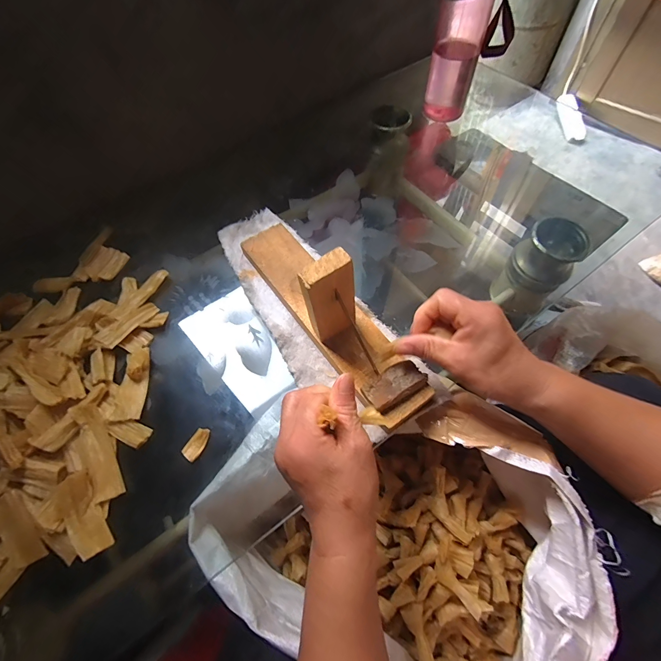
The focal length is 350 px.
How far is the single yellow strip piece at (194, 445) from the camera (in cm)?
32.9
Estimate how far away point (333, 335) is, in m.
0.303
